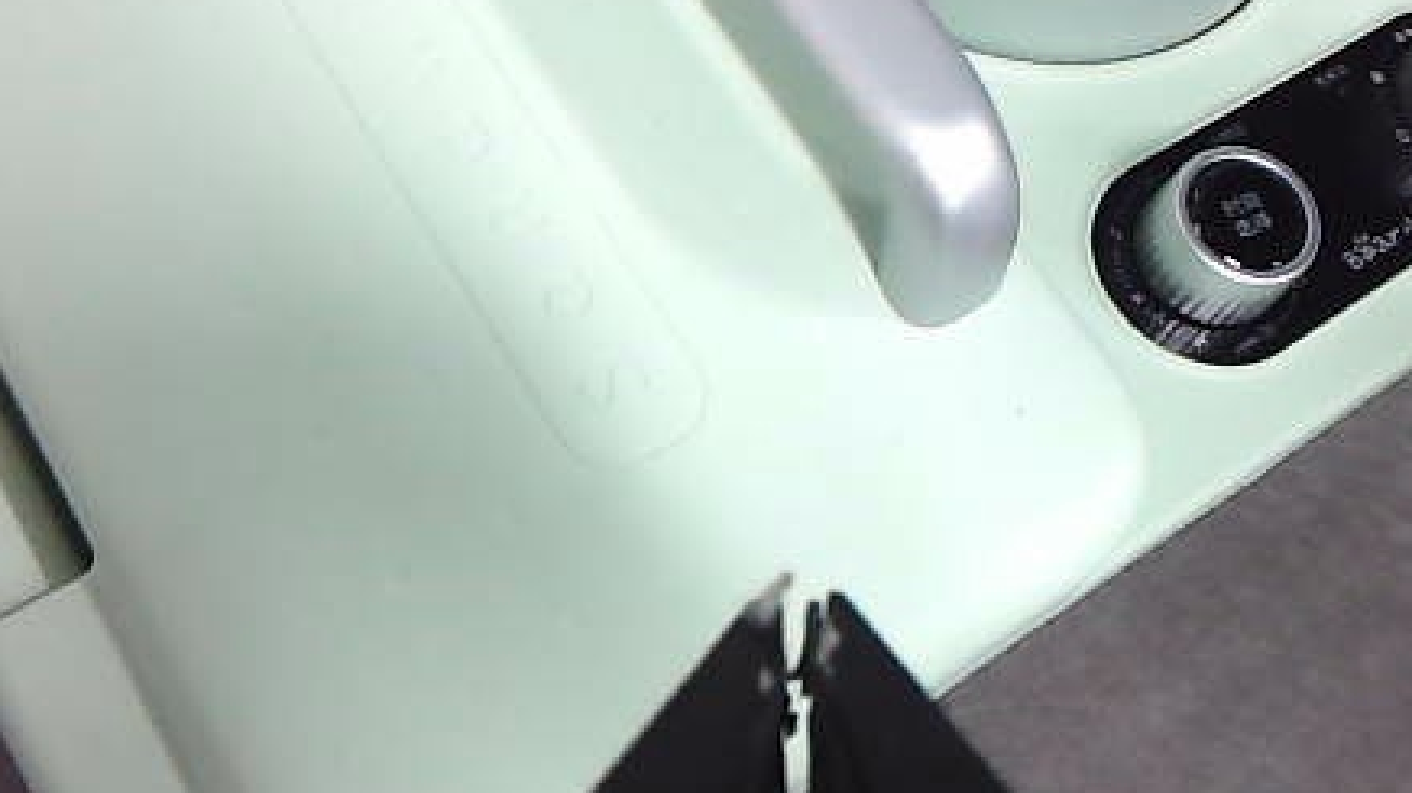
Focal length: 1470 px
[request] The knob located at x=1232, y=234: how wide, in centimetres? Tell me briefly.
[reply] Best guess: 3.9cm.
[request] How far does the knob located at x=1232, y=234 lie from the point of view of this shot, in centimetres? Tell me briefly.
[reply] That's 30.5cm.
